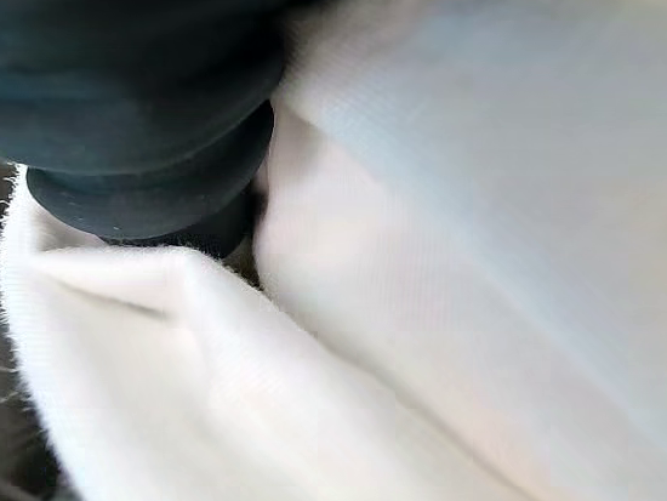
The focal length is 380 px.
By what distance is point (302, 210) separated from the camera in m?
0.073

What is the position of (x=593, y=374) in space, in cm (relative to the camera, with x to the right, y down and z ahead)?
(4.2, 2.0, 6.5)

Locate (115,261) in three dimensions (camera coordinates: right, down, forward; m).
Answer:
(-0.040, 0.002, 0.068)

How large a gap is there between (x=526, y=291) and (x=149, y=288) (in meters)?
0.065

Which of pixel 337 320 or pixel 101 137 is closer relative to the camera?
pixel 101 137

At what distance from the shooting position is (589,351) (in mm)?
65

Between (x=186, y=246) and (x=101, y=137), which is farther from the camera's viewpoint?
(x=186, y=246)

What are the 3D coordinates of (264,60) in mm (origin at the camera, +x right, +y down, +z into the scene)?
(-11, -30, 61)

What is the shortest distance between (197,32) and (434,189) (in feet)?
0.138

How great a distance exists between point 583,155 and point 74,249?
91 millimetres

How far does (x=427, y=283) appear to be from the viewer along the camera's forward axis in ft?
0.228

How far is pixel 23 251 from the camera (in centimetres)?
6.9

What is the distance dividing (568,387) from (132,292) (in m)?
0.078

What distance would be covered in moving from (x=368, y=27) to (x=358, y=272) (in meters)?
0.041

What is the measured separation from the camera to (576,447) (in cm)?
6.8

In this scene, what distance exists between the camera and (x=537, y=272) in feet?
0.209

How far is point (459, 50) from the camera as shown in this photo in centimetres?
6.2

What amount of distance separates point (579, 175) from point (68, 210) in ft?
0.271

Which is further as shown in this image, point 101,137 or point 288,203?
point 288,203

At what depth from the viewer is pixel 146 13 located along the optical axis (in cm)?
4.5

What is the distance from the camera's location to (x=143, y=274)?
0.067 meters
